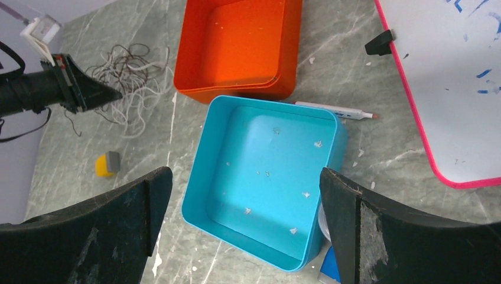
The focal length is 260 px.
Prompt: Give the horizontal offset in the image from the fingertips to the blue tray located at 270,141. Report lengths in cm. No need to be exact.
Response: right by 3 centimetres

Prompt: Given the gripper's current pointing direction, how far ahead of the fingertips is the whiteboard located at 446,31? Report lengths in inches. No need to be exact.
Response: around 5 inches

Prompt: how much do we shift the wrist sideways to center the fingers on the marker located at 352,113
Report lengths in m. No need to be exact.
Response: right by 0.13 metres

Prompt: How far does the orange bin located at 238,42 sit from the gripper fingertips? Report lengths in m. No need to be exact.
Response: around 0.34 metres

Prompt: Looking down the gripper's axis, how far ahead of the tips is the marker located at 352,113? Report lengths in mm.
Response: around 147 millimetres

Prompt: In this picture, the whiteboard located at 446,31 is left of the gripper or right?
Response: right

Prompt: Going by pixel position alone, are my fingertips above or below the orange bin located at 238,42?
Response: below

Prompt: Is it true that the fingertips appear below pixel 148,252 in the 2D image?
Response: no

